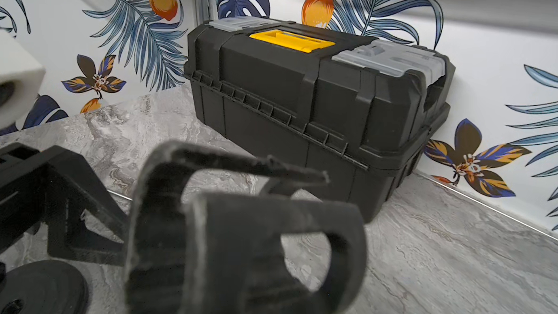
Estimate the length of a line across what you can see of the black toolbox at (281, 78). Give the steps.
Actual size: about 40.8 cm
Edges: (189, 34), (423, 147)
Apparent size = sqrt((423 - 189)^2 + (147 - 34)^2) = 260 px
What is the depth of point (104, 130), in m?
0.56
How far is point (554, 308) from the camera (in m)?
0.28
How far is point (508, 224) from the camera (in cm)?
36.9
